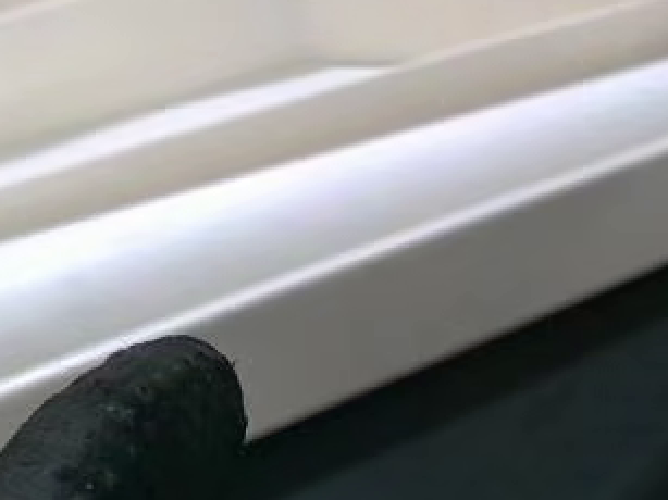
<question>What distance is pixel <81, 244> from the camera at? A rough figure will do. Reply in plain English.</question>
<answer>The range from the camera to pixel <81, 244> is 6 inches.</answer>
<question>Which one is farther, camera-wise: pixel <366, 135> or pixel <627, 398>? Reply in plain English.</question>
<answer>Between pixel <366, 135> and pixel <627, 398>, the one lying at greater depth is pixel <366, 135>.</answer>
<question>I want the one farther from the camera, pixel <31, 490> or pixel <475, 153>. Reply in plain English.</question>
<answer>Seen from the camera, of pixel <31, 490> and pixel <475, 153> the further one is pixel <475, 153>.</answer>
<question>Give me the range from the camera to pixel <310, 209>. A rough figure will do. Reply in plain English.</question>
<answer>Pixel <310, 209> appears at a camera distance of 7 inches.</answer>
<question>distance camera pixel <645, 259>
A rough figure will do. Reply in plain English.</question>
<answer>Pixel <645, 259> has a depth from the camera of 8 inches.</answer>
